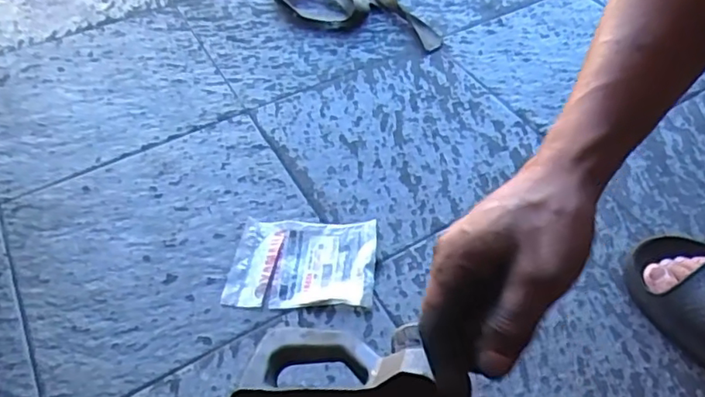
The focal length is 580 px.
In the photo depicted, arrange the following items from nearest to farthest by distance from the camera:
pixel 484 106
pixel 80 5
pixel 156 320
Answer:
pixel 156 320, pixel 484 106, pixel 80 5

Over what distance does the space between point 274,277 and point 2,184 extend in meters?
0.35

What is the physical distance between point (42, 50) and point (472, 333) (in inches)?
32.05

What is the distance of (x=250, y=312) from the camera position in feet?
1.94

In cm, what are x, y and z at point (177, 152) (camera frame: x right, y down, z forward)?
(-21.0, -5.8, 73.5)

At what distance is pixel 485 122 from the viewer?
0.74m

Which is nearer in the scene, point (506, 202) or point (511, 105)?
point (506, 202)

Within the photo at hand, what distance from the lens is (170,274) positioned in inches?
24.51

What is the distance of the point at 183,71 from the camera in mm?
830

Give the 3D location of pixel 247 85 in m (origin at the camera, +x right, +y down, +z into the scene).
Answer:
(-0.141, -0.156, 0.809)

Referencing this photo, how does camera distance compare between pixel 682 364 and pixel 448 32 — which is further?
pixel 448 32

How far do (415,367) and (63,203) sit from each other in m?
0.46

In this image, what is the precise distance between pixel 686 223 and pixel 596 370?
22.0 centimetres

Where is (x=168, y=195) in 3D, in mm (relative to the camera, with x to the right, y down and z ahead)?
(-207, -6, 692)

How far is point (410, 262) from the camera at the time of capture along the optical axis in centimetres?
61.3

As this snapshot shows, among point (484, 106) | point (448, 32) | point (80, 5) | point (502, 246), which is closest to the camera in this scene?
point (502, 246)

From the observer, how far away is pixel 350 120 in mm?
753

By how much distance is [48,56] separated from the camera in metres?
0.87

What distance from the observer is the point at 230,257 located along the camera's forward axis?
2.074 feet

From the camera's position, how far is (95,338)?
23.03 inches

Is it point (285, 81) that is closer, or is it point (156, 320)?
point (156, 320)

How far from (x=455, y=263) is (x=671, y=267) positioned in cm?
37.7

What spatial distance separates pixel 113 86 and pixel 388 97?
1.220 feet
